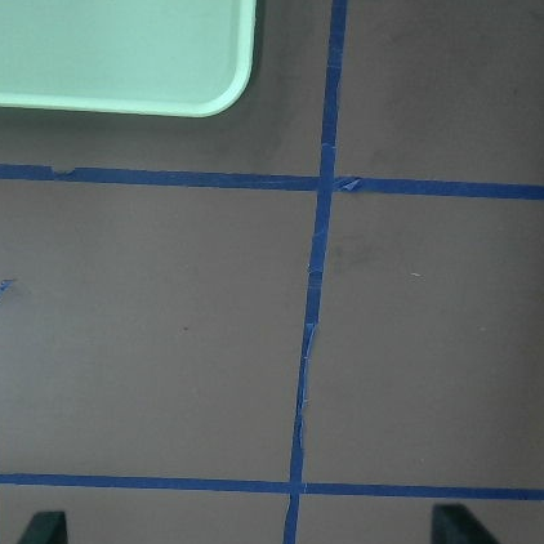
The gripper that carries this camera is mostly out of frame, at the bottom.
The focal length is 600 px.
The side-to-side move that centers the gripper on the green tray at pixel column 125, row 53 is 2.5 inches left.
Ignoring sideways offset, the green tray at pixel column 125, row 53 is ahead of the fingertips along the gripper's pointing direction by 10.0 inches.
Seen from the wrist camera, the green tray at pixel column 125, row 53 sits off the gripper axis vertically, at 7.8 inches up.
